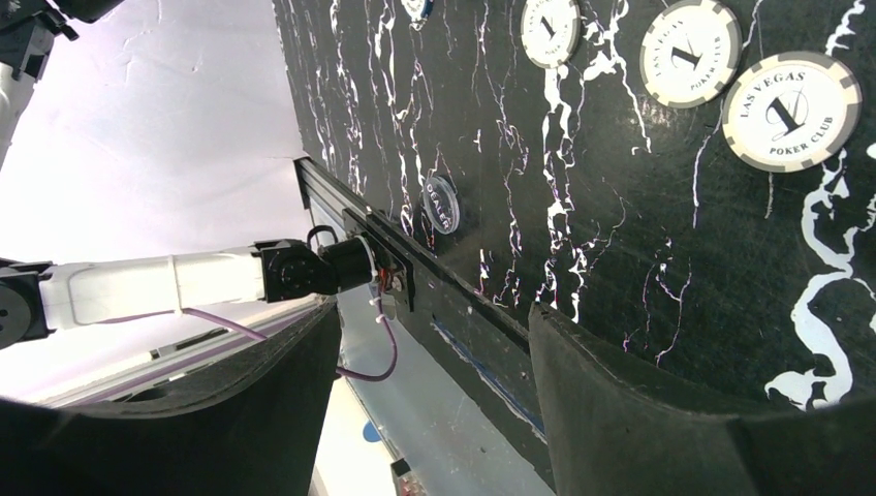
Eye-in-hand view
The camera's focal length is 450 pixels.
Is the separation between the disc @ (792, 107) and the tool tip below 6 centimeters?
No.
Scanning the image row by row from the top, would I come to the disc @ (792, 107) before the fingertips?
Yes.
